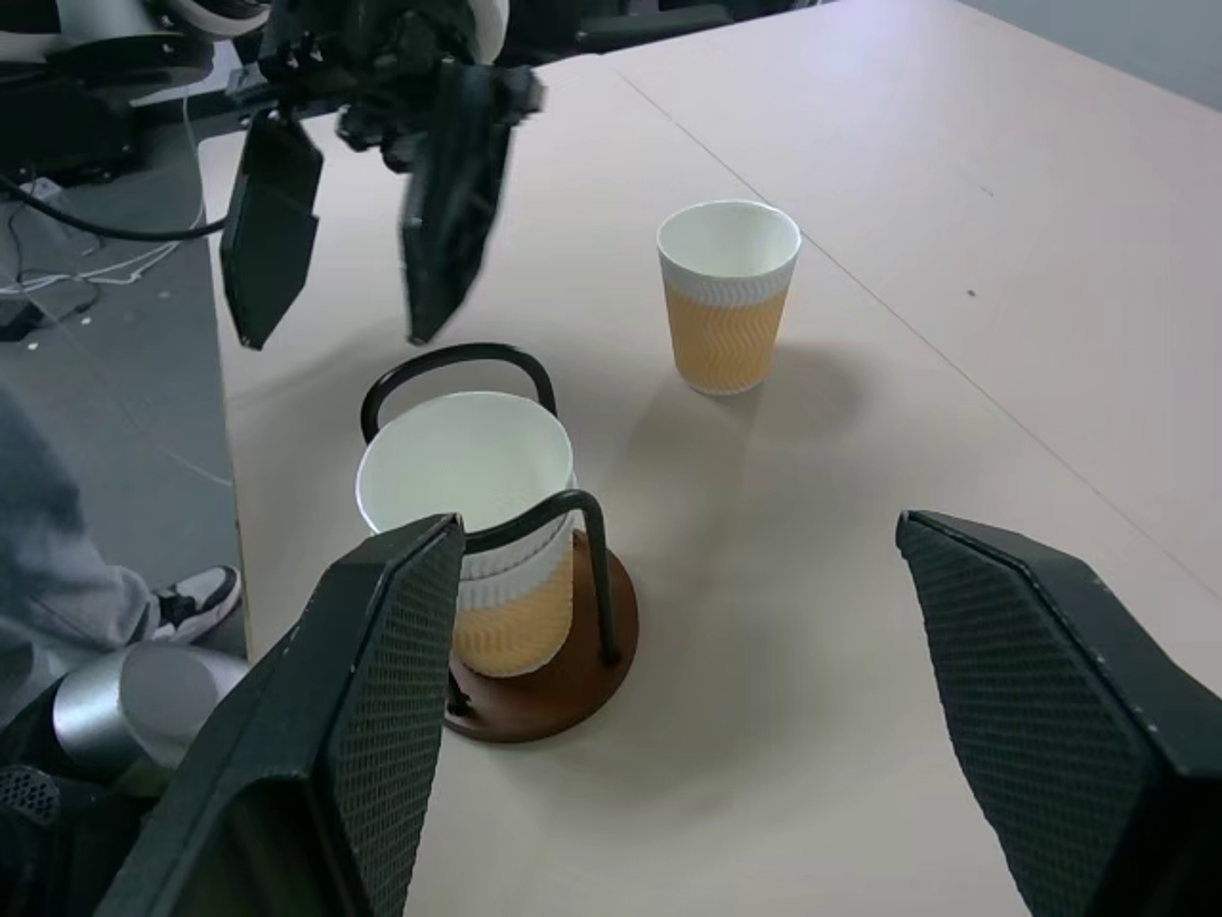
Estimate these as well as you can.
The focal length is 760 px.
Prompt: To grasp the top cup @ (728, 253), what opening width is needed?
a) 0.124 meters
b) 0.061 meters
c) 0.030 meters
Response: b

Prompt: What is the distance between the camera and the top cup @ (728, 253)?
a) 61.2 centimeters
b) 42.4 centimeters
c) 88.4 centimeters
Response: b

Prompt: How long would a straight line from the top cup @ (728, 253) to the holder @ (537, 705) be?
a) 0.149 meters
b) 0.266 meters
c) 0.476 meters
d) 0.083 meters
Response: b

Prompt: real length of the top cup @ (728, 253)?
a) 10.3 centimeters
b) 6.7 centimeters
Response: a

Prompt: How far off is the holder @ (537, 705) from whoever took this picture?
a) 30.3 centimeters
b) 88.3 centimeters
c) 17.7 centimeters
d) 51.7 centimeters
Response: a

